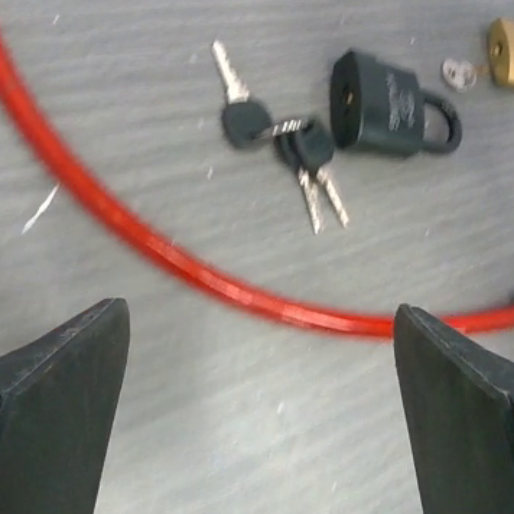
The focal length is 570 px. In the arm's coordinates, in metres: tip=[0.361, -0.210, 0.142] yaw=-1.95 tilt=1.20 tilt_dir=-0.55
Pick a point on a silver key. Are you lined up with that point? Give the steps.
Silver key: pixel (236, 91)
Going straight down, the gripper lands at: (151, 355)
Error right in the image ≈ 0.033 m
Error up in the image ≈ 0.140 m
Image right, in the arm's axes = (cos(yaw), sin(yaw)) = (cos(-1.95), sin(-1.95)) = (-0.370, -0.929)
Image up, in the arm's axes = (-sin(yaw), cos(yaw)) = (0.929, -0.370)
Move = error right × image right + error up × image up = 0.033 × (-0.370, -0.929) + 0.140 × (0.929, -0.370) = (0.118, -0.082) m
Goal = tip + move = (0.361, -0.210) + (0.118, -0.082) = (0.479, -0.292) m
Length of the move = √(0.118² + (-0.082)²) = 0.144 m
Lined up (within 0.02 m)? 0.144 ≥ 0.02, so no
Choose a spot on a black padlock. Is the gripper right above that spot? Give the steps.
Black padlock: pixel (377, 98)
Going straight down, the gripper lands at: (151, 355)
Error right in the image ≈ 0.107 m
Error up in the image ≈ 0.140 m
Image right, in the arm's axes = (cos(yaw), sin(yaw)) = (cos(-1.95), sin(-1.95)) = (-0.370, -0.929)
Image up, in the arm's axes = (-sin(yaw), cos(yaw)) = (0.929, -0.370)
Move = error right × image right + error up × image up = 0.107 × (-0.370, -0.929) + 0.140 × (0.929, -0.370) = (0.090, -0.151) m
Goal = tip + move = (0.361, -0.210) + (0.090, -0.151) = (0.451, -0.361) m
Length of the move = √(0.090² + (-0.151)²) = 0.176 m
Lined up (within 0.02 m)? 0.176 ≥ 0.02, so no
